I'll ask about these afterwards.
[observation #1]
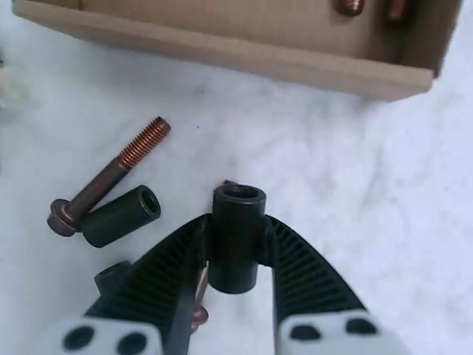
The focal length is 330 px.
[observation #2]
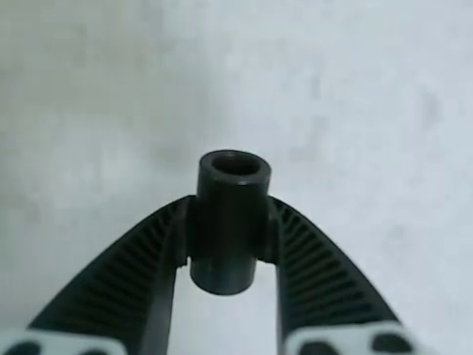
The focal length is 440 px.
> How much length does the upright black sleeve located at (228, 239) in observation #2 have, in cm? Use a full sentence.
Judging from the image, the upright black sleeve located at (228, 239) in observation #2 is about 4.0 centimeters long.
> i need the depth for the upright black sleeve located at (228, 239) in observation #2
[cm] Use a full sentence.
Along the camera's viewing axis, the upright black sleeve located at (228, 239) in observation #2 is 11.6 centimeters out.
